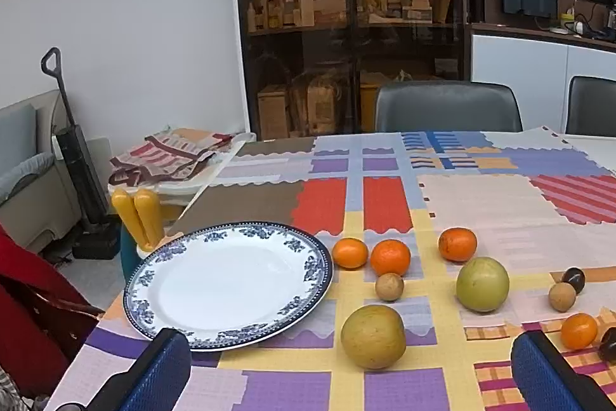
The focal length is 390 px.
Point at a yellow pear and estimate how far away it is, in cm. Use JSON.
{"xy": [373, 337], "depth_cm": 26.5}
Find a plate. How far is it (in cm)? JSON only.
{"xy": [228, 330], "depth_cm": 30.9}
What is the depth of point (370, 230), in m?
0.47
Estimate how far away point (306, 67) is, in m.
1.46
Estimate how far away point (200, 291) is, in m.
0.37
